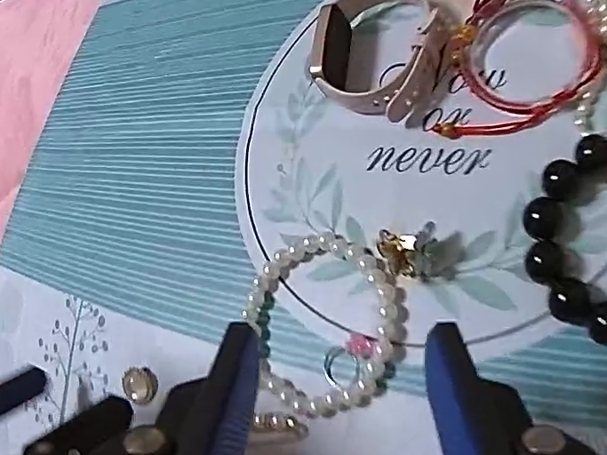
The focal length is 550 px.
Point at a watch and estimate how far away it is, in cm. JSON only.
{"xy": [395, 99], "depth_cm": 21.8}
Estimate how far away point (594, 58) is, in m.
0.195
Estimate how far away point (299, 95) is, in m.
0.265
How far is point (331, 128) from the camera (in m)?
0.248
